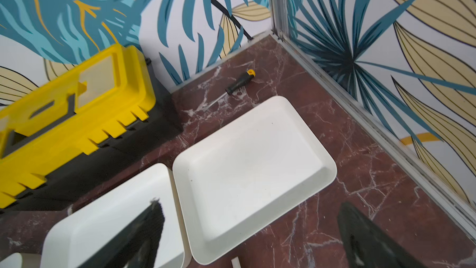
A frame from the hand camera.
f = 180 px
From the tips of the fingers, how far forward along the approach axis is the screwdriver at (240, 82)?
Answer:
14.8 inches.
Do you need to move left to be aligned with the screwdriver at (240, 82)? (yes/no)
Answer:
Yes.
